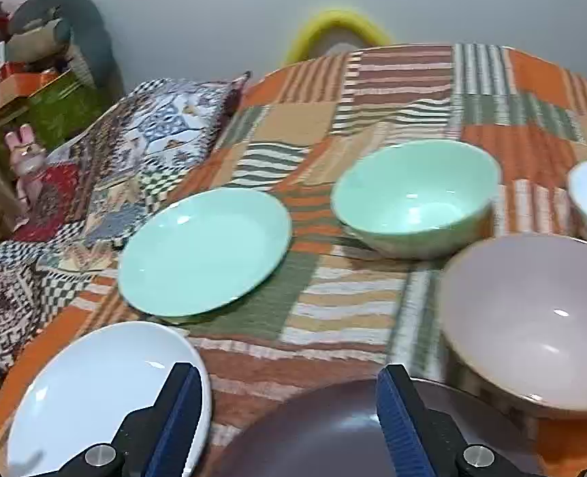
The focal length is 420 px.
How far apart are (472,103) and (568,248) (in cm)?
40.8

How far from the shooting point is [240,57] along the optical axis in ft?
4.974

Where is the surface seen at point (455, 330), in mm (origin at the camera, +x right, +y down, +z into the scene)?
(96, 52, 230)

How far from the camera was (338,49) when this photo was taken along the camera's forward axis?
56.25 inches

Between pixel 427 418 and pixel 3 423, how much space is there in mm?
406

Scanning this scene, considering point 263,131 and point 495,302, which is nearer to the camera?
point 495,302

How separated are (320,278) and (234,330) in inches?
3.31

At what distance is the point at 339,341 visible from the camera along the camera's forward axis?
0.286 meters

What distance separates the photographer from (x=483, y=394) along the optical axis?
0.226m

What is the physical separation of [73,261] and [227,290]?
0.406m

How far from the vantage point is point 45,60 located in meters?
1.386

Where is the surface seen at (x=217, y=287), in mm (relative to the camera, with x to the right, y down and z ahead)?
(-70, 45, 381)

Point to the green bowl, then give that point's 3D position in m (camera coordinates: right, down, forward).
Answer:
[417, 207], at (0.117, -0.030, 0.385)

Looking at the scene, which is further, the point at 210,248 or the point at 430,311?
the point at 210,248

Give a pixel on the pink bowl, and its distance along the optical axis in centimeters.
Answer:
[557,319], 25.0 centimeters

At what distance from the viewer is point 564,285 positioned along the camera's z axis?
251mm

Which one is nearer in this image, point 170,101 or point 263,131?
point 263,131

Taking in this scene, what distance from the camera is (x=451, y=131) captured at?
1.728 feet

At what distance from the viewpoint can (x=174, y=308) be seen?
0.360m
